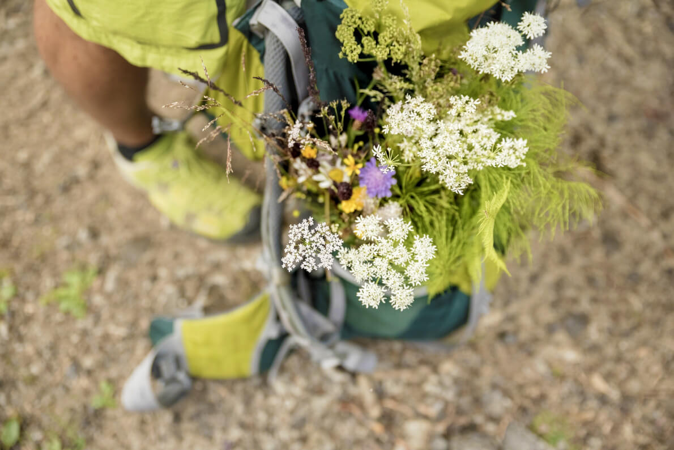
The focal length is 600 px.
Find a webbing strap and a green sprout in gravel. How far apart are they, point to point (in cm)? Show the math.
Webbing strap: pixel (476, 307), depth ≈ 72.9 cm
Green sprout in gravel: pixel (72, 291), depth ≈ 92.9 cm
Offset across the image ≈ 58.3 cm
Depth offset = 92.9 − 72.9 = 20.0 cm
Straight-line distance = √(offset across the image² + depth offset²) = √(58.3² + 20.0²) = 61.6 cm
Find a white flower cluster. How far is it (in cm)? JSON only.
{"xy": [455, 138], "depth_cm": 48.1}
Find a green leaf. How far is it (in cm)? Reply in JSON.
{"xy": [489, 225], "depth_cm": 46.8}
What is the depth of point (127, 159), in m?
0.883
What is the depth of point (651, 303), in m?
0.898
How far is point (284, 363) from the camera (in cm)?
87.5
